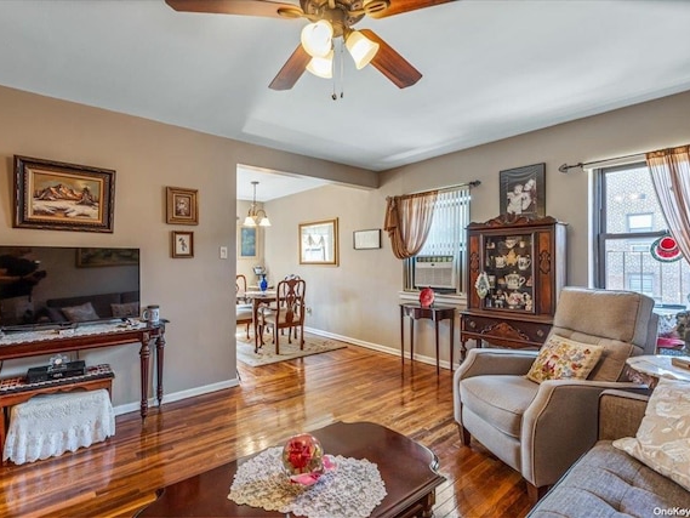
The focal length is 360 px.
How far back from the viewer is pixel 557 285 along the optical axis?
312cm

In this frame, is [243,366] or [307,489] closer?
[307,489]

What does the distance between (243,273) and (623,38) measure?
20.9 ft

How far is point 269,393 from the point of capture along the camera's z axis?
336 centimetres

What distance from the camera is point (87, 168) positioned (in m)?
2.74

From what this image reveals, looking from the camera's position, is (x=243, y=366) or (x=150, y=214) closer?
(x=150, y=214)

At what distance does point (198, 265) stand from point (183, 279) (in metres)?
0.19

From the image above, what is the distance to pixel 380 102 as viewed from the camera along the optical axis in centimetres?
287

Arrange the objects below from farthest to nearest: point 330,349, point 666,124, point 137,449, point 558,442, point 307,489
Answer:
point 330,349, point 666,124, point 137,449, point 558,442, point 307,489

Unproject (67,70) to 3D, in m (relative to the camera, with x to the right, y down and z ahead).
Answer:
(-1.80, -1.22, 2.29)

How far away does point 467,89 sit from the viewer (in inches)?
105

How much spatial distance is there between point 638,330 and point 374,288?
10.6ft

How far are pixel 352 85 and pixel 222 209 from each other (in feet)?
5.68

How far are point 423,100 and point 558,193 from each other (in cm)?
155

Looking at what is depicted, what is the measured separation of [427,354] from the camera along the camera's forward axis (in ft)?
14.5

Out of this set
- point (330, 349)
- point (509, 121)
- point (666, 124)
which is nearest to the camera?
point (666, 124)

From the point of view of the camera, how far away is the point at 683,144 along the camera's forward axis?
107 inches

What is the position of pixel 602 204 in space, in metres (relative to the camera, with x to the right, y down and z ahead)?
(2.19, -0.47, 3.18)

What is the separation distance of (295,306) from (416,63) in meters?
3.46

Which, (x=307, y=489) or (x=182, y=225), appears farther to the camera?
(x=182, y=225)

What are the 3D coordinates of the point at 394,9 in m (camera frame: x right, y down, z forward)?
(0.21, -1.05, 1.54)

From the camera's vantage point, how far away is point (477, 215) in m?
3.95

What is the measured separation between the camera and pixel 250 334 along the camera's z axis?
19.6 ft
